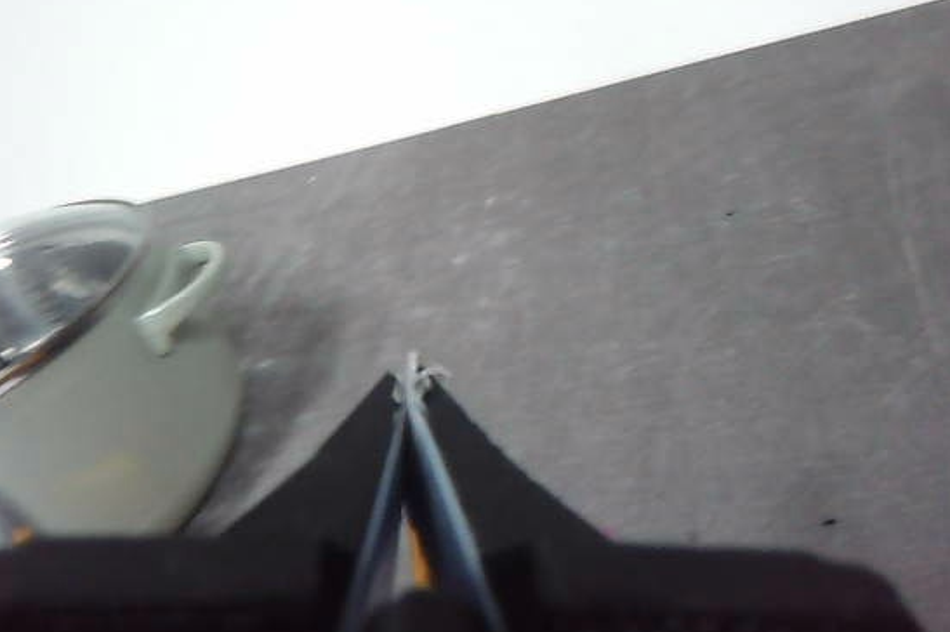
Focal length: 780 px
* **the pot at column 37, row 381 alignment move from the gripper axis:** 16.3 cm left, 10.8 cm down
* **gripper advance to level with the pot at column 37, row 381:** 19.0 cm
